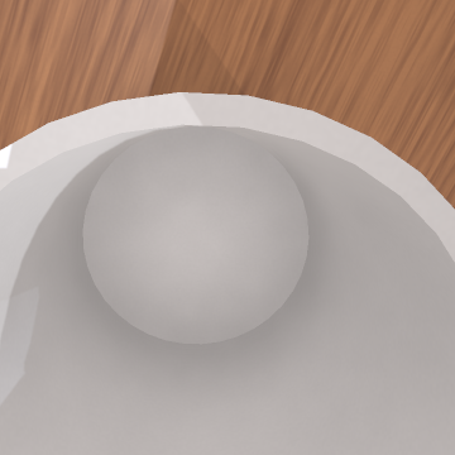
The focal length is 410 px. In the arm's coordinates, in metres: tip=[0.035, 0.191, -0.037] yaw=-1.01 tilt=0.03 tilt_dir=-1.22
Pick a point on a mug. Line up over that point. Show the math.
Mug: at (194, 311)
Going straight down, the gripper lands at: (196, 312)
Gap right in the image ≈ -0.001 m
Gap up in the image ≈ 0.001 m
Image right, in the arm's axes = (cos(yaw), sin(yaw)) = (cos(-1.01), sin(-1.01)) = (0.532, -0.847)
Image up, in the arm's axes = (-sin(yaw), cos(yaw)) = (0.847, 0.532)
Move = gap right × image right + gap up × image up = -0.001 × (0.532, -0.847) + 0.001 × (0.847, 0.532) = (0.000, 0.001) m
New position = tip + move = (0.035, 0.191) + (0.000, 0.001) = (0.035, 0.192) m
Distance to move = √(0.000² + 0.001²) = 0.001 m
Lined up before the move (within 0.02 m)? 0.001 < 0.02, so yes
